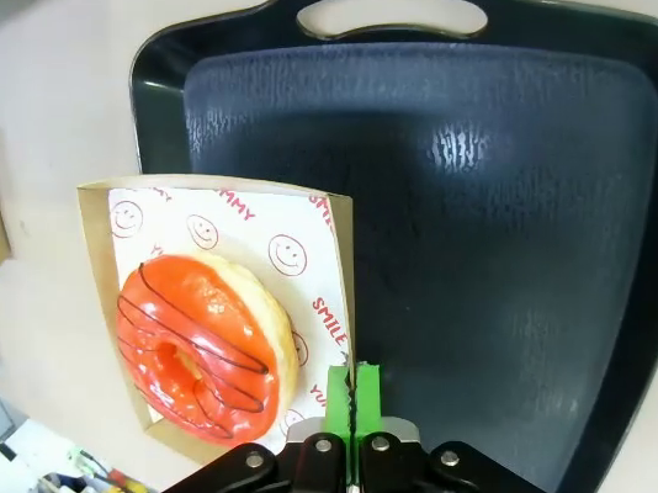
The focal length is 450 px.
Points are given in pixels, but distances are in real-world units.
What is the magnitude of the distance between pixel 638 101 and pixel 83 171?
35.7 centimetres

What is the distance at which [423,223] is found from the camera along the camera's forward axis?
0.219 m

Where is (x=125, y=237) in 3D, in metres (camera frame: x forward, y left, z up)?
(0.181, 0.089, 0.005)

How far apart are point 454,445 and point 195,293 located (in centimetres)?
9.9

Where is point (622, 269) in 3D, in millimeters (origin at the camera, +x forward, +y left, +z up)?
(186, -143, -9)

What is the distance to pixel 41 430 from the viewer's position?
29.63 inches

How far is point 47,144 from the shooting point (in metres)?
0.312

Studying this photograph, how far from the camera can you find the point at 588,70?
0.162 meters

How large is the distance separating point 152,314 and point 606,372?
230 millimetres

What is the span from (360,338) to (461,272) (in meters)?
0.074

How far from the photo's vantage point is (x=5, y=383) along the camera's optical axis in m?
0.586

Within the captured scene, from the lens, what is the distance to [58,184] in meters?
0.324

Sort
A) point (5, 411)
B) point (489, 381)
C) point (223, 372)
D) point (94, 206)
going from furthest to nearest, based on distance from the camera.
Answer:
point (5, 411) > point (489, 381) > point (94, 206) > point (223, 372)

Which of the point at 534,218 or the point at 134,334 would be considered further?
the point at 534,218

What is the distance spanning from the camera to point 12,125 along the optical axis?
1.061 feet

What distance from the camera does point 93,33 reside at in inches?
10.05

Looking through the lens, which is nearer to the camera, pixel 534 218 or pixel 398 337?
pixel 534 218

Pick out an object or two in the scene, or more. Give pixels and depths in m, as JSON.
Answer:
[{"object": "cardboard box", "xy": [258, 229], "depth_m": 0.152}, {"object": "red donut", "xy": [201, 349], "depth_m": 0.150}]
